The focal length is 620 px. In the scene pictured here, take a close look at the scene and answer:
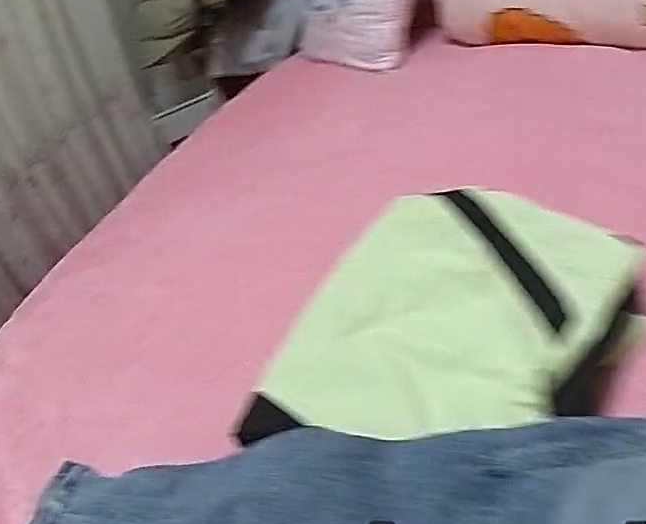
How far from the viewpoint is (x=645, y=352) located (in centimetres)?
45.1

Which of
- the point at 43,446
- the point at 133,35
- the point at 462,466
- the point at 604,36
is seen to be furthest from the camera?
the point at 133,35

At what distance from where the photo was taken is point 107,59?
1.90 meters

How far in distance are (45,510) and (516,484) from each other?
0.46 m

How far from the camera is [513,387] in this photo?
417 millimetres

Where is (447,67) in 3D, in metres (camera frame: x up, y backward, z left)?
(0.377, -1.120, -0.217)

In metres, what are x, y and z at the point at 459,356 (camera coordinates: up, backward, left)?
(-0.075, -0.470, -0.108)

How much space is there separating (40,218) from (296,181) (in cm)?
120.5

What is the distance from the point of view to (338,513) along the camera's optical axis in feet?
1.24

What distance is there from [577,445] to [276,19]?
170.9 cm

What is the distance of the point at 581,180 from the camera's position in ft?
2.26

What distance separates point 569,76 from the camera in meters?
0.95

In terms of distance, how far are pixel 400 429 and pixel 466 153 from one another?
49.4 centimetres

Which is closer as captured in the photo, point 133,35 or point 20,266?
point 20,266

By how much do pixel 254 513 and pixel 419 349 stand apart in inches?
7.40

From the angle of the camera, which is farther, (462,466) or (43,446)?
(43,446)

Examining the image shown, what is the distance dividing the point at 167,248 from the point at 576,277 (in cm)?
60.3

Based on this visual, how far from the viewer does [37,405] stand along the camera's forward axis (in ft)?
2.29

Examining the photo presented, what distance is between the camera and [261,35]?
1813 millimetres

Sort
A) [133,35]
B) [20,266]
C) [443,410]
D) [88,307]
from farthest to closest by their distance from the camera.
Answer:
[133,35] → [20,266] → [88,307] → [443,410]

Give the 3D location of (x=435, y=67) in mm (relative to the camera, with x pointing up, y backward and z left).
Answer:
(383, -1143, -198)

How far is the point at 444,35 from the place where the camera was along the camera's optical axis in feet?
4.25

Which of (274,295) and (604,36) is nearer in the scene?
(274,295)
